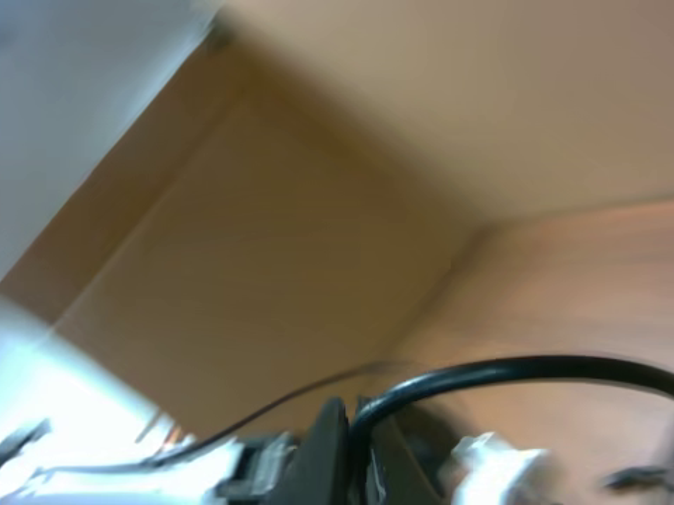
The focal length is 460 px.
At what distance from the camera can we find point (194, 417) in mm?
978

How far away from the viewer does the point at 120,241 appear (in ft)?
3.202

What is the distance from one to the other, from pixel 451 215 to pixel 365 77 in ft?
1.230

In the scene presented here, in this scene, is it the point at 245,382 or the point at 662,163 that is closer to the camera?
the point at 662,163

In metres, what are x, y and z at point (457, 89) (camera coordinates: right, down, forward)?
(0.185, -0.251, 0.690)

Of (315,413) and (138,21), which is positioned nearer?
(315,413)

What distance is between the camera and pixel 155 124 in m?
0.988

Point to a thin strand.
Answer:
[263,411]

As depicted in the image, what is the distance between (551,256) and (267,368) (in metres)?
0.616

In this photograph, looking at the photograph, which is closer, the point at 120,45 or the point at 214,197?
the point at 214,197

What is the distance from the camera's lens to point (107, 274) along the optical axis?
0.972 m

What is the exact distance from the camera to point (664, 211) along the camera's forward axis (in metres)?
0.566

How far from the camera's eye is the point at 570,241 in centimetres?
69.7

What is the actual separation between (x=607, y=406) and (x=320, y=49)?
2.423ft

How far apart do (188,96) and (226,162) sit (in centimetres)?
16.3

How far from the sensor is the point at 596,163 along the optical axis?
621 millimetres

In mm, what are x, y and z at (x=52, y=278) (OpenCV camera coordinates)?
(-589, 54, 966)

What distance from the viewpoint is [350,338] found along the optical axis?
1.013m

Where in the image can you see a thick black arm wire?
(545, 368)
